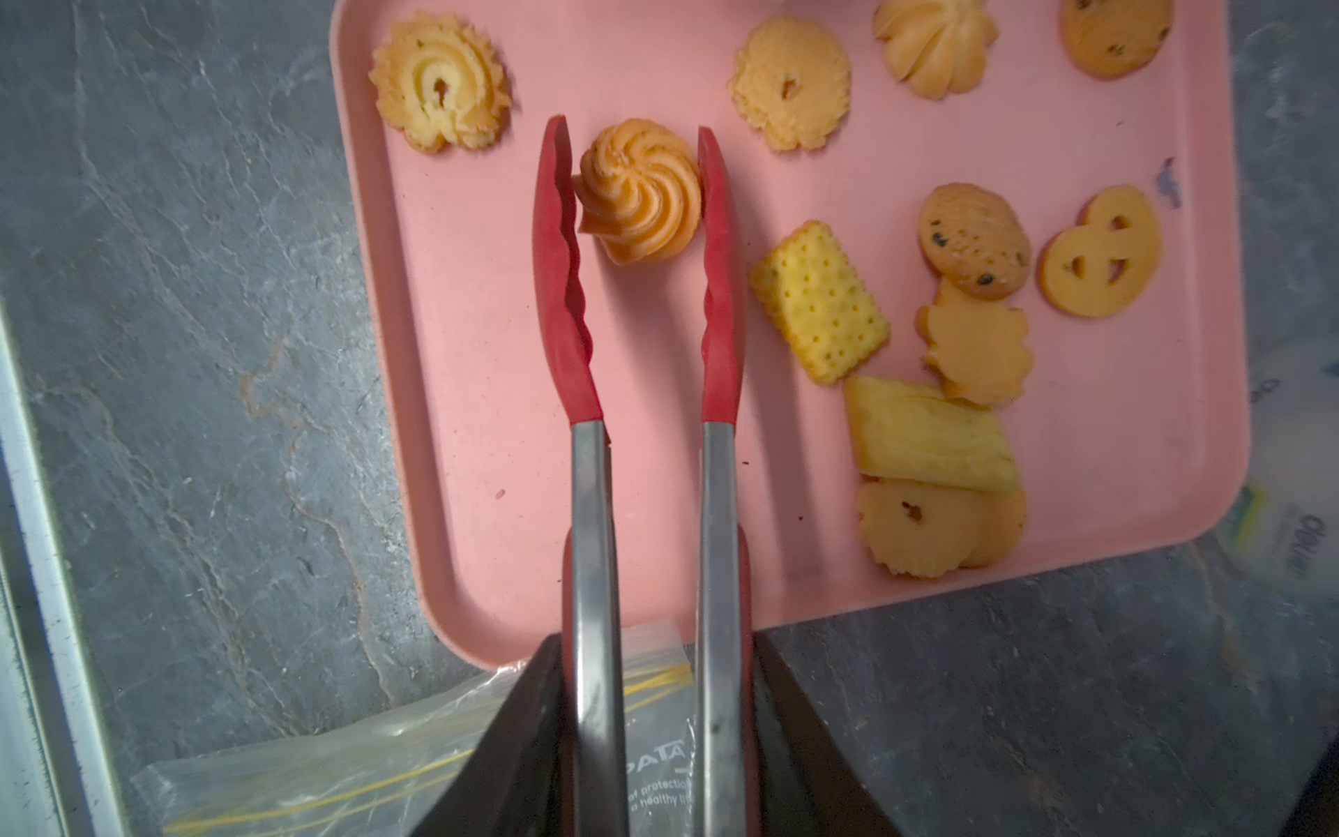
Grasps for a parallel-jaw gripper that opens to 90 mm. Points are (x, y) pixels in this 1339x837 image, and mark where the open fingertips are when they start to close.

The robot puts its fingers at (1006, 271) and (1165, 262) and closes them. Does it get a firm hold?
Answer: No

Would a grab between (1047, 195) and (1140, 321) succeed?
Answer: Yes

